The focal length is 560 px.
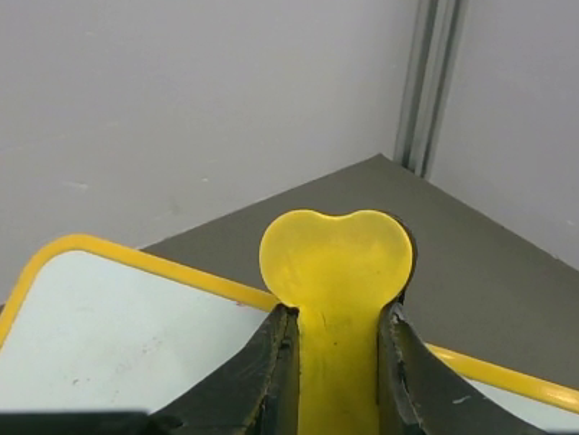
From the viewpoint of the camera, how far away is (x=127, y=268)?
189mm

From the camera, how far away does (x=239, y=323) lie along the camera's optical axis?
0.556 feet

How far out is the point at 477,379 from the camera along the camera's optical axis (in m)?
0.15

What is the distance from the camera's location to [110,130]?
0.37 meters

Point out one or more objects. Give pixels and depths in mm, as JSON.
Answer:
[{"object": "whiteboard", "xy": [113, 330], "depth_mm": 178}, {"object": "eraser", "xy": [336, 265], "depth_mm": 130}]

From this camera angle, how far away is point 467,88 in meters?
0.49

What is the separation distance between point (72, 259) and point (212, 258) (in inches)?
8.61

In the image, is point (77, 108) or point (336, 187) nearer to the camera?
point (77, 108)

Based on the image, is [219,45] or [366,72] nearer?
[219,45]

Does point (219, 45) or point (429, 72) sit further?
point (429, 72)

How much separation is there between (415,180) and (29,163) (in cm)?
31.6

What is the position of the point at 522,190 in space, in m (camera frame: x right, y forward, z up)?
(0.205, 0.482, 0.024)

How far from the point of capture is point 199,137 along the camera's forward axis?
1.353 feet

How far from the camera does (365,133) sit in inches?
20.60

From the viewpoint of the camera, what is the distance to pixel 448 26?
474 mm

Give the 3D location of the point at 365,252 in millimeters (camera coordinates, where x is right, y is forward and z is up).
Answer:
(17, 129, -8)

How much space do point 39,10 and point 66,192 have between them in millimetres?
111

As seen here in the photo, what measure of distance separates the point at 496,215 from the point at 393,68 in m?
0.17
